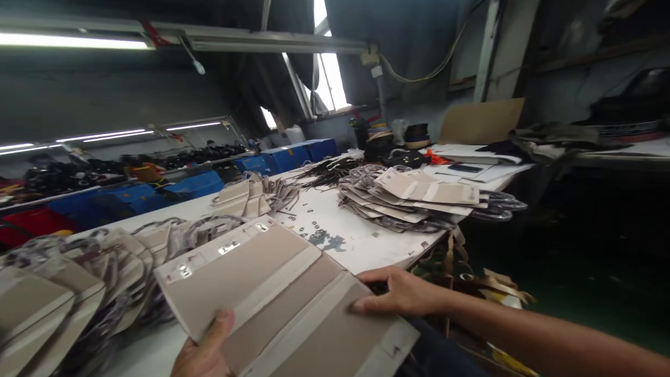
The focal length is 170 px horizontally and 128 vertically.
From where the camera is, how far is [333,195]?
1.024m

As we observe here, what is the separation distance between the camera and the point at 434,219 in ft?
1.907

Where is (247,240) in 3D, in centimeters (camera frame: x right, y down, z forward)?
(-15.5, 12.4, 31.6)

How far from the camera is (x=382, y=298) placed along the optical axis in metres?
0.239

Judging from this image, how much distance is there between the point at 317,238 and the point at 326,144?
2499 mm

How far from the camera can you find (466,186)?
649 mm

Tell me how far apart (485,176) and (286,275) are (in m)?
1.060

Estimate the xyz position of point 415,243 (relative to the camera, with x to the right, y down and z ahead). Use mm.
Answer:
(249, 228, 515)

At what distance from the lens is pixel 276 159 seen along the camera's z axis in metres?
2.599

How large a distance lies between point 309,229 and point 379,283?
504 millimetres

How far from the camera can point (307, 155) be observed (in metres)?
2.719

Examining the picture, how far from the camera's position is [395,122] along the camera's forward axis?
1.618m

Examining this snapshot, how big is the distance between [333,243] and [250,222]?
1.153 feet

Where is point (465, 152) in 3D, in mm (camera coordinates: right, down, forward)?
(885, -324, 1121)

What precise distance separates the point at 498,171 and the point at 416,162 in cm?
44.7

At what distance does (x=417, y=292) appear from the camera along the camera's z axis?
23.7cm

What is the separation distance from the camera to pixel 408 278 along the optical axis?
255mm

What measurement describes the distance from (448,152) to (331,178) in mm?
882
